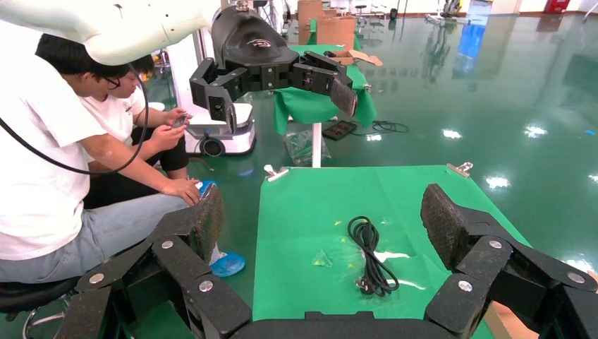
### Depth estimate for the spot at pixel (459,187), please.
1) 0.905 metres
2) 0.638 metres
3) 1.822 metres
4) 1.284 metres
1)

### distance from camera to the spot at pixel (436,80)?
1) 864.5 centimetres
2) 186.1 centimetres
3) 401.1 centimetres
3)

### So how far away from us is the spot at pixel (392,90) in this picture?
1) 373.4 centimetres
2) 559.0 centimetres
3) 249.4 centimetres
1)

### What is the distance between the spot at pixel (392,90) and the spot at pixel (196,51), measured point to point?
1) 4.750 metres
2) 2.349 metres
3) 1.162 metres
2)

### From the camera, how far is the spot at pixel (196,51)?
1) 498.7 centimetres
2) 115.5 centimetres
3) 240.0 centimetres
3)

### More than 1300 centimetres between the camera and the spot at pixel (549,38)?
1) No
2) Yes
1)

